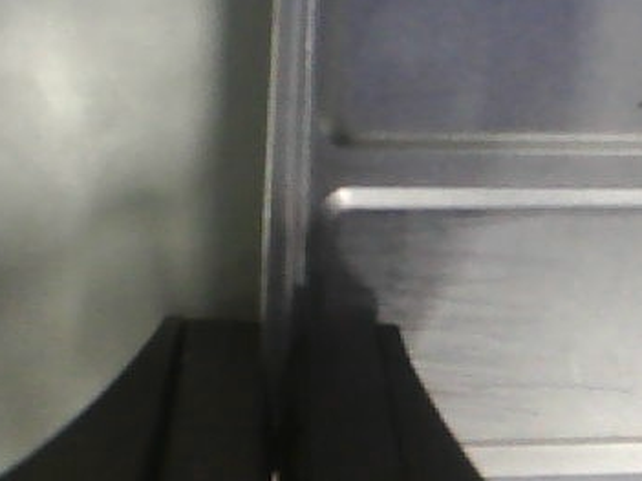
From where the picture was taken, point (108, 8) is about 4 in away.
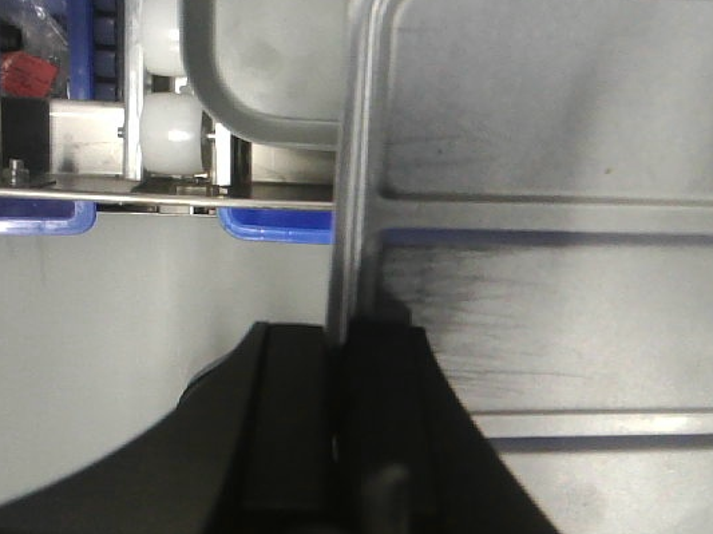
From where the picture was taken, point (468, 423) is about 4 in away.
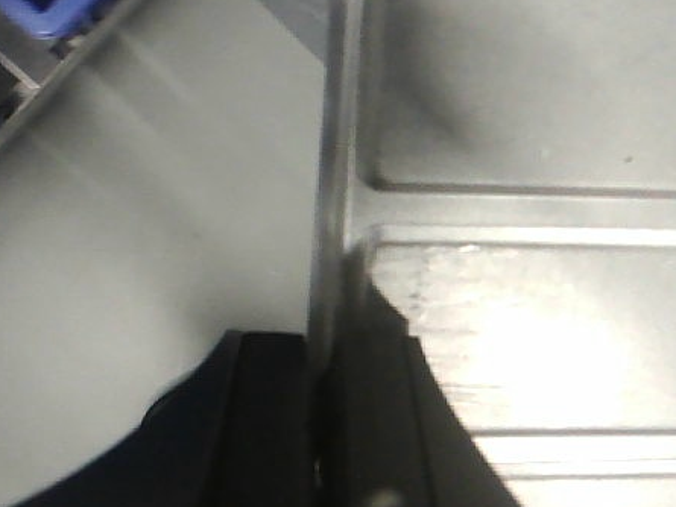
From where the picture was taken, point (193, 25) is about 35 in away.
